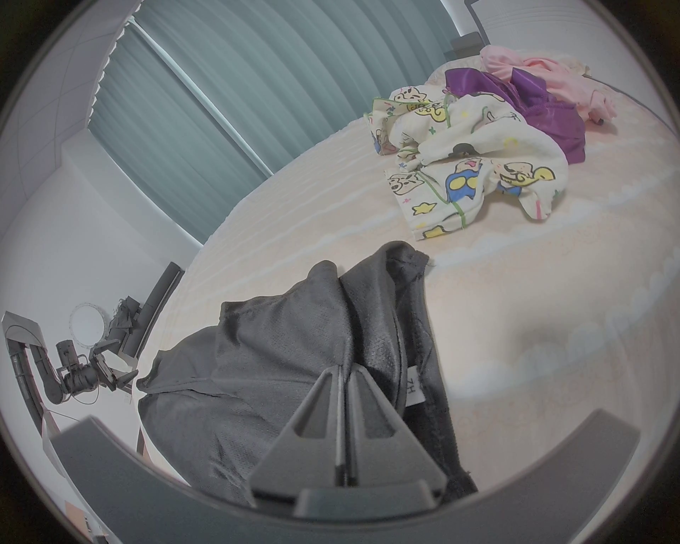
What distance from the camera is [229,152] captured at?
1257mm

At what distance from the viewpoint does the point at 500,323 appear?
0.075m

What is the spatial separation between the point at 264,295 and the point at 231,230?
624mm

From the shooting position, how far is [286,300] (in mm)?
155

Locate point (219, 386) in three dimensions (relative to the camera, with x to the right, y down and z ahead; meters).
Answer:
(-0.121, 0.114, 0.144)

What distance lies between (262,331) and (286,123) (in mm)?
1541

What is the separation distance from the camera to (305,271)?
0.641 ft

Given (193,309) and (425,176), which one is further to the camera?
(193,309)

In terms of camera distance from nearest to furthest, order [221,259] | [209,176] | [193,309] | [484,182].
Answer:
[484,182], [193,309], [221,259], [209,176]

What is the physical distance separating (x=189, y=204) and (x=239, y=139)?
3.345 ft

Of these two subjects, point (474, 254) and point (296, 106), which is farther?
point (296, 106)

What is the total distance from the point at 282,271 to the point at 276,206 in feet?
1.012

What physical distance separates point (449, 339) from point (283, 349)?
0.111m

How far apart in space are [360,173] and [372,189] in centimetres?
8.0

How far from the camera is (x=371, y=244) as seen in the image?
16.4 cm

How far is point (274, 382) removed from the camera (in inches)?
4.63

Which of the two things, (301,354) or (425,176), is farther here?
(425,176)

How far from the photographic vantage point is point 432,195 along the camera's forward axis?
6.01 inches

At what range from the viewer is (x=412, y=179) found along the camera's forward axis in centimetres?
18.2

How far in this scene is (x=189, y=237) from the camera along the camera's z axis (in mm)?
1960

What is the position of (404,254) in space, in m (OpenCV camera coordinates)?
(0.042, -0.012, 0.116)

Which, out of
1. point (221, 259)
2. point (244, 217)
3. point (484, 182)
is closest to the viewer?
point (484, 182)

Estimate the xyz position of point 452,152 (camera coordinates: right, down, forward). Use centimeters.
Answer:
(9.7, -10.4, 12.6)
